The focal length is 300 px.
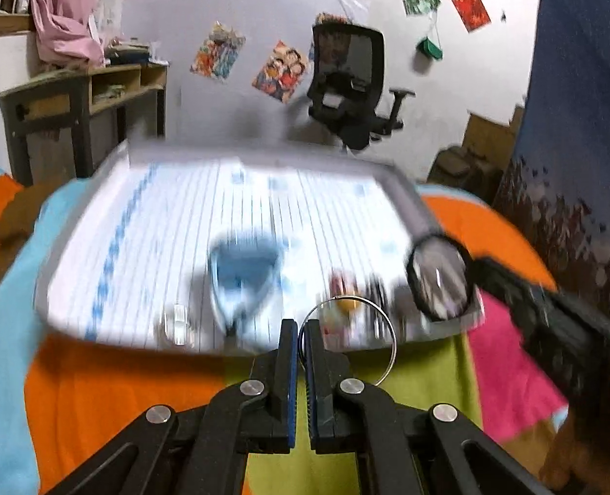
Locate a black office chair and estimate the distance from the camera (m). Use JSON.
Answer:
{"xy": [353, 88], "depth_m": 1.355}

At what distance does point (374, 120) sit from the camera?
1444 millimetres

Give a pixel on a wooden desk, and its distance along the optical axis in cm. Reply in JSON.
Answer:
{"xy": [84, 102], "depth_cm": 63.9}

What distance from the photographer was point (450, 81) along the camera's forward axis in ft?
6.18

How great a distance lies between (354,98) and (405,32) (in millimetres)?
942

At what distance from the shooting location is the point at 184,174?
1.001ft

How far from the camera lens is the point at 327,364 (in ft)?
0.29

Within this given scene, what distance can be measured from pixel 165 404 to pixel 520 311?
0.21m

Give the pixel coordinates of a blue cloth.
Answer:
(597, 131)

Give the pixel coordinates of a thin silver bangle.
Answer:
(394, 336)

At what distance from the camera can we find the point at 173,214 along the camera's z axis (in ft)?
0.84

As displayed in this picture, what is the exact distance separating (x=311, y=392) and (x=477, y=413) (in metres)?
0.22

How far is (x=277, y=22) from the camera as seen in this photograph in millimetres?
1515

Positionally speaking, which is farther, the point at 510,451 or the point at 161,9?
the point at 161,9

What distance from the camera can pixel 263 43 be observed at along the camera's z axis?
1.59 meters

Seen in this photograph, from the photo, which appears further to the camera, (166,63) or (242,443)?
(166,63)

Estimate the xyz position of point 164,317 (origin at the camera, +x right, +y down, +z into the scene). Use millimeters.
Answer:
(-97, 48, 187)

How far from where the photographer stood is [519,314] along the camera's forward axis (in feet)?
0.36

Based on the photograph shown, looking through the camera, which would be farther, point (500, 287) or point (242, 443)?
point (500, 287)

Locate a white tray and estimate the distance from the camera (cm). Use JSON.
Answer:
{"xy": [157, 214], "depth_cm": 25.3}

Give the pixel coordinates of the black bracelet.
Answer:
(411, 275)

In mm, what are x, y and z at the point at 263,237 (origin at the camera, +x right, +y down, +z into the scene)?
(-29, -7, 211)

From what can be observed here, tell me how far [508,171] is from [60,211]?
1463mm
